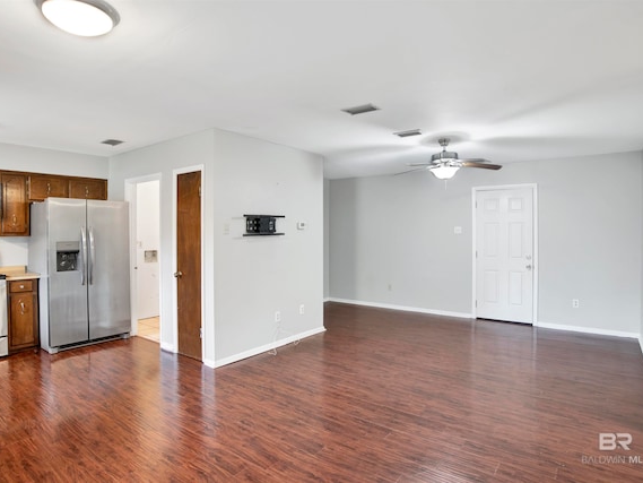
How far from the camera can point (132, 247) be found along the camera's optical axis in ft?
17.8

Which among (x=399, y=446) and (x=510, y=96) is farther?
(x=510, y=96)

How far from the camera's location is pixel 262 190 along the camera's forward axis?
4689 millimetres

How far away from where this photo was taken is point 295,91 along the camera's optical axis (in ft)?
9.91

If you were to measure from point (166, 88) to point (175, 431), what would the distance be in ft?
8.23

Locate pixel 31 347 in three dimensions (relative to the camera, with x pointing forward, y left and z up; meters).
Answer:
(4.79, 3.55, -1.30)

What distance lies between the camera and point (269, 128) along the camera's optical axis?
412 centimetres

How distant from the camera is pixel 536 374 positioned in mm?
4018

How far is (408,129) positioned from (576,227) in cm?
330

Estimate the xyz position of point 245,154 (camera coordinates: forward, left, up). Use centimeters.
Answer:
(445, 85, 98)

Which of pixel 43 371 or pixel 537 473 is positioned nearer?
pixel 537 473

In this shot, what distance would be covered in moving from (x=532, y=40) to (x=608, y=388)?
3188 millimetres

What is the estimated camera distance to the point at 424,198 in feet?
22.9

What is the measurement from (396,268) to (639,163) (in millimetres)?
3777

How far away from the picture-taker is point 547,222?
5.95 meters

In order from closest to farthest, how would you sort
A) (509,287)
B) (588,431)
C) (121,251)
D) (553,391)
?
(588,431) → (553,391) → (121,251) → (509,287)

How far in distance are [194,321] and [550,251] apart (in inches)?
200

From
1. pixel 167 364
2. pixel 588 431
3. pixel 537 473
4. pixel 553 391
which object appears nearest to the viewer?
pixel 537 473

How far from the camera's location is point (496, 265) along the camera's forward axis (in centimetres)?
639

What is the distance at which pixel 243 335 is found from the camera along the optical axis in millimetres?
4451

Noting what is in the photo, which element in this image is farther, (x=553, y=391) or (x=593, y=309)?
(x=593, y=309)

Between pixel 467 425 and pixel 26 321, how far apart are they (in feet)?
16.2

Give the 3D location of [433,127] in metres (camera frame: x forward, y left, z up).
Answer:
(4.08, -1.14, 1.16)
